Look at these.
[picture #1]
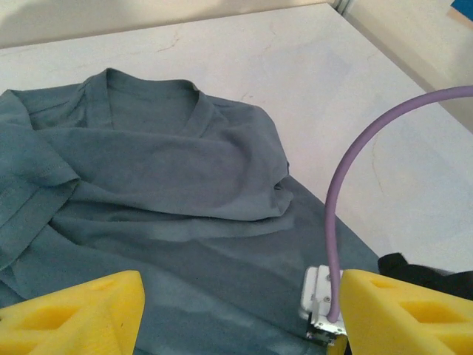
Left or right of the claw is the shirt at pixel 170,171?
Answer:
left
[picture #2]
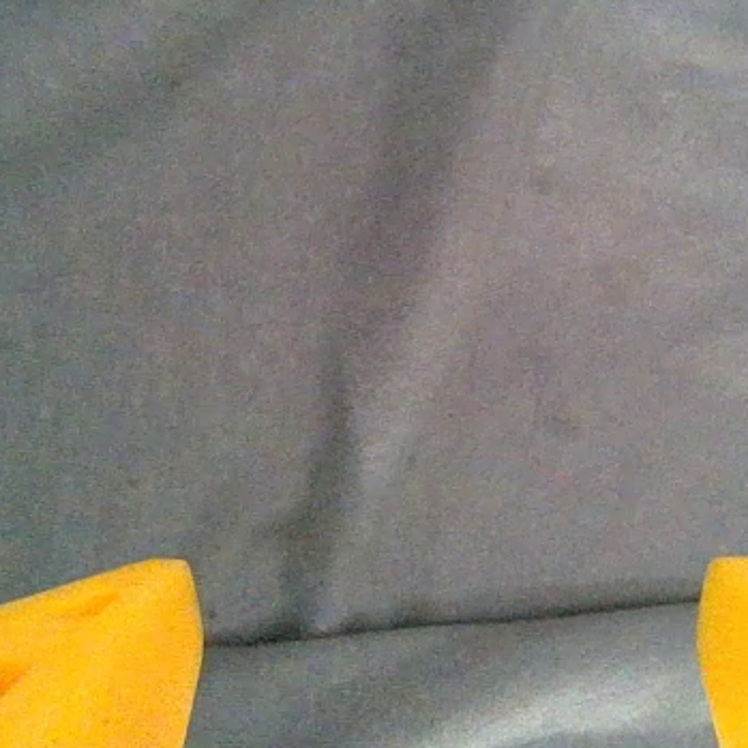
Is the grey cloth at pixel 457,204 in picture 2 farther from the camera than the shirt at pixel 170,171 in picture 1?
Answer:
No
